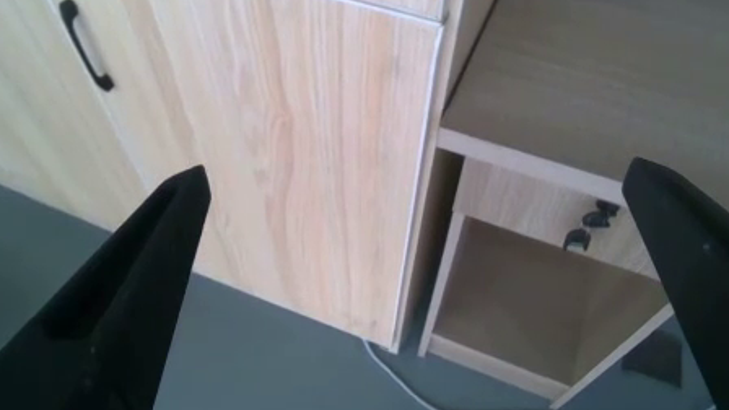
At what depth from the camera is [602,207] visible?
52.6 cm

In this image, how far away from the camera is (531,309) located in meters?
1.039

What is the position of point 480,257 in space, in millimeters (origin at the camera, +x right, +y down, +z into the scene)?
(235, 110, 1098)

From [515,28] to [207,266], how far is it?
29.32 inches

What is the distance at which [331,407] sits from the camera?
105.7 cm

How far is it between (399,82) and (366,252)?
333mm

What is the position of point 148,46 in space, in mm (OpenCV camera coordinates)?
(-242, -177, 594)

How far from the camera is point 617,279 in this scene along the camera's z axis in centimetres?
89.6

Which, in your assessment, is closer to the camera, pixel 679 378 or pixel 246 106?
pixel 246 106

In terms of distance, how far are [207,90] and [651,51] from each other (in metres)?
0.500

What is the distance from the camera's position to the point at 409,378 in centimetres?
108.5

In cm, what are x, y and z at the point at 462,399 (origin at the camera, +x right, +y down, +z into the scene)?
(19.3, 38.7, 106.3)

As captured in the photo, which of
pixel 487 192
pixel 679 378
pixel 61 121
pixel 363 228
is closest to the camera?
pixel 487 192

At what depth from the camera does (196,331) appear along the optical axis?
1141mm

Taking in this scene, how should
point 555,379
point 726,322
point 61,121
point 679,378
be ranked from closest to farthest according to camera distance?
point 726,322
point 61,121
point 555,379
point 679,378

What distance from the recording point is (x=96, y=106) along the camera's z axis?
75.2 cm

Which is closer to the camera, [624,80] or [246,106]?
[624,80]

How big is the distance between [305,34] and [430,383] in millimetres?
803

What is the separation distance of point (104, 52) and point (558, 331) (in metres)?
0.885

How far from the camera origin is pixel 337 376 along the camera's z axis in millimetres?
1089

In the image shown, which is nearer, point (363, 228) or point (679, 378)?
point (363, 228)

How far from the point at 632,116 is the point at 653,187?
1.527ft

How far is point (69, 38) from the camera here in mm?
649
